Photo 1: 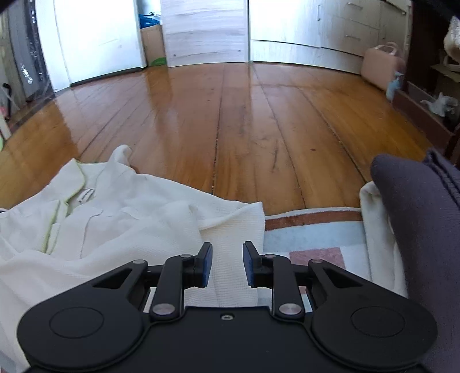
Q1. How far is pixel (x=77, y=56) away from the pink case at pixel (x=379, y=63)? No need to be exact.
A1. 1873 mm

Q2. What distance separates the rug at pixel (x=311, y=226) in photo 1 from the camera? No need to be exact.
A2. 263 mm

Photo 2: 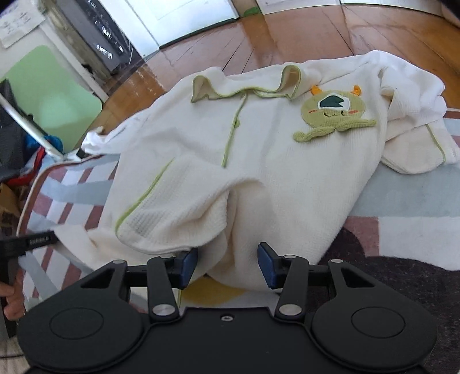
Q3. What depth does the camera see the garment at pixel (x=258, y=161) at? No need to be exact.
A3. 252 mm

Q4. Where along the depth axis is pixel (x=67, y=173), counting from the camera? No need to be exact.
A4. 586 mm

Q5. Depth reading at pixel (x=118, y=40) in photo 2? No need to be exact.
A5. 1588 mm

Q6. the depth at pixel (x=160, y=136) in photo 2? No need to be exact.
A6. 394 mm

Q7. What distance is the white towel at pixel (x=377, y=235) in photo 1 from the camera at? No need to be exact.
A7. 218 mm

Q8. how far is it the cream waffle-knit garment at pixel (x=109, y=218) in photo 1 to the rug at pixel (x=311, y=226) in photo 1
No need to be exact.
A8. 267 mm

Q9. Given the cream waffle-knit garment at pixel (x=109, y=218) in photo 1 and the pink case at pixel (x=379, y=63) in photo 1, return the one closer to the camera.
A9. the cream waffle-knit garment

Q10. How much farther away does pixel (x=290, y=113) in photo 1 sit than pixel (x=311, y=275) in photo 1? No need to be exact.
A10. 431 mm

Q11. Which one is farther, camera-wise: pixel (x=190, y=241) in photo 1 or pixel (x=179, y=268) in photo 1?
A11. pixel (x=190, y=241) in photo 1

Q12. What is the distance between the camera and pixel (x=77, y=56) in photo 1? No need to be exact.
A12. 992 mm

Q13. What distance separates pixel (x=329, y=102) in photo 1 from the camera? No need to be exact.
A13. 581 mm

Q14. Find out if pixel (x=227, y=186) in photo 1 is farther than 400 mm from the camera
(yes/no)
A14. no

